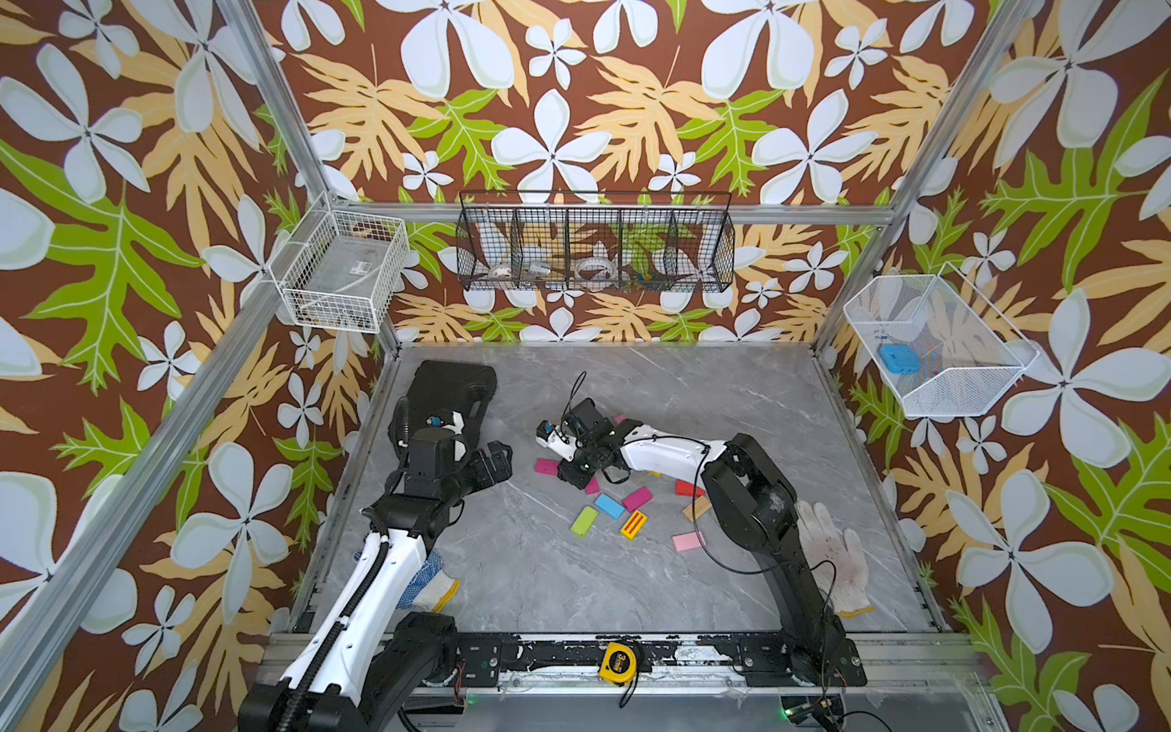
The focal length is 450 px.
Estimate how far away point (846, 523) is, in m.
0.913
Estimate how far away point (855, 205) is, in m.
0.954
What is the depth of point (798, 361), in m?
1.204
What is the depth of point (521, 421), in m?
1.072
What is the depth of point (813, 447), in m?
1.032
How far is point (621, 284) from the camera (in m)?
0.948
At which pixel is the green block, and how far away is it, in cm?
(580, 526), 90.2 cm
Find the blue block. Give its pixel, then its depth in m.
(613, 508), 0.922 m
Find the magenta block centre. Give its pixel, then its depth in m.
(638, 498), 0.949 m
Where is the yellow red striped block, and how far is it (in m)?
(635, 524), 0.900 m
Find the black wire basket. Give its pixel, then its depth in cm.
(538, 241), 101.6 cm
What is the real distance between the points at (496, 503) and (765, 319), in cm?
84.6
